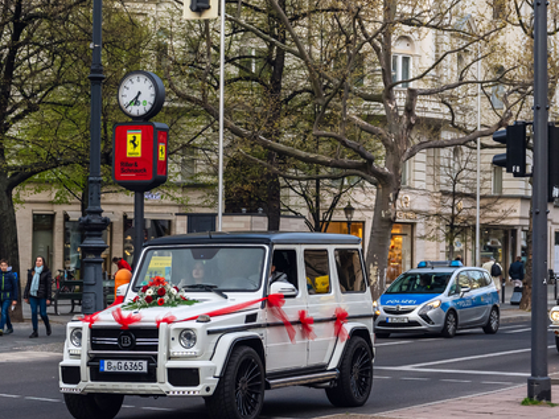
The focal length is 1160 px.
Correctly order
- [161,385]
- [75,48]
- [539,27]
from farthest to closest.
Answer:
1. [75,48]
2. [539,27]
3. [161,385]

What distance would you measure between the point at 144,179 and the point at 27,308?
19576 mm

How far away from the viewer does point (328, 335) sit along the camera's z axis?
42.9ft

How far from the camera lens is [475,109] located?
52.7m

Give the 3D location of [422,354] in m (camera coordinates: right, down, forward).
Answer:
(2.75, 2.80, 22.47)

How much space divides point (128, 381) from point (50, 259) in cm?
4280

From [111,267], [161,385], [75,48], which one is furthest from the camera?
[111,267]

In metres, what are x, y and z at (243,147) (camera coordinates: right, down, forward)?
(-1.02, -1.78, 33.05)

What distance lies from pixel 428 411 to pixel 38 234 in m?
42.7

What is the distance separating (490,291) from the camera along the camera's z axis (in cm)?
3038

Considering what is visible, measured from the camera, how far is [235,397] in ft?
37.3

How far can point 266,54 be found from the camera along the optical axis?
126 feet

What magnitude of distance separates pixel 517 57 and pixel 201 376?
26179mm

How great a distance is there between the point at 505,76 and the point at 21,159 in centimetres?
1484

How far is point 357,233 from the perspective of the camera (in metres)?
55.4

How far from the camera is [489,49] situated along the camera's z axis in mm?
32564

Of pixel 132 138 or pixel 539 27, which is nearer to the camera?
pixel 539 27

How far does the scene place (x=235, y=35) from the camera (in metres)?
40.3

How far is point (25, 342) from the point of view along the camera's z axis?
24.0 m

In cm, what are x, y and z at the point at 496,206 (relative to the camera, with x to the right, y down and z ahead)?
(1101, -14, 5927)

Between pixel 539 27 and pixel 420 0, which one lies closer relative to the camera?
pixel 539 27

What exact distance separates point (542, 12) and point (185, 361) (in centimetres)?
584

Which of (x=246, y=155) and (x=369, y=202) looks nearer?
(x=246, y=155)
